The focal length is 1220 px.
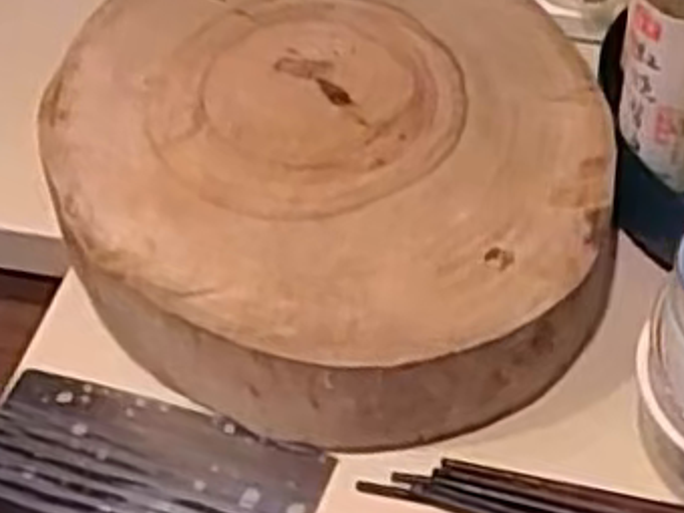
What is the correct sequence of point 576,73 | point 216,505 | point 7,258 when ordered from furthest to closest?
point 7,258
point 576,73
point 216,505

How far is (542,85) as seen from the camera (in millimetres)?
721

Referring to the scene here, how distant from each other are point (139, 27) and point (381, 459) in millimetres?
309

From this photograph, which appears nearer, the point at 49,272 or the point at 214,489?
the point at 214,489

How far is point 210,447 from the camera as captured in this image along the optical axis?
2.175 ft

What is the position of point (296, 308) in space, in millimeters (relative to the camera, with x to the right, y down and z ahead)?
(-23, 26, 615)

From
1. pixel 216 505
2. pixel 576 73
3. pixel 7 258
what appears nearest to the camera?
pixel 216 505

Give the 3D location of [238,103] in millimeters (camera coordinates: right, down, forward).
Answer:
(-60, -89, 717)

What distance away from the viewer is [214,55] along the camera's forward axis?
2.436ft

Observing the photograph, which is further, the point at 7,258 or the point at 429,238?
the point at 7,258

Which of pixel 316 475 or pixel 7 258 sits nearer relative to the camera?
pixel 316 475

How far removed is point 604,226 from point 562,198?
30mm

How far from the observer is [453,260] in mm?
635

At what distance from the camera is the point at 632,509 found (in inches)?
24.05

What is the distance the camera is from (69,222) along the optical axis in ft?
2.147

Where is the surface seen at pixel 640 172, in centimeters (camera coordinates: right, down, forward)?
(17.4, -4.9, 70.4)

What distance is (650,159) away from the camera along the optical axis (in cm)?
69.5

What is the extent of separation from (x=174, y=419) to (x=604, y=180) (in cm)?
27.3

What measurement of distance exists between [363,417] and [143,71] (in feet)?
0.832

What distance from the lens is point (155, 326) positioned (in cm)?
63.1

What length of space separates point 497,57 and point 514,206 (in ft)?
0.397

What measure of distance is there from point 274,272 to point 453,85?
175 millimetres

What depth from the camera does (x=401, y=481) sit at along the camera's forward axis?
63.8cm
